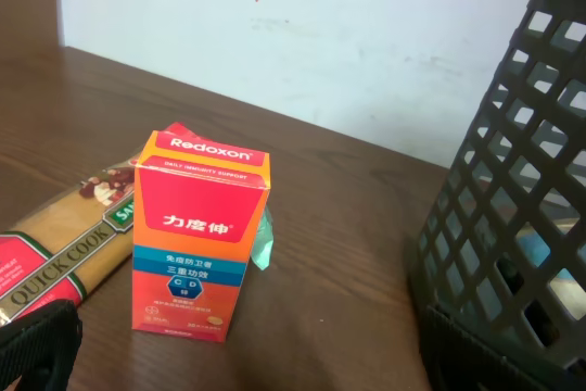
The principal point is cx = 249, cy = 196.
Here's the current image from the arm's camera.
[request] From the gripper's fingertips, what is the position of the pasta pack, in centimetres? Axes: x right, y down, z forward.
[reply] [-14.5, 1.2, 15.1]
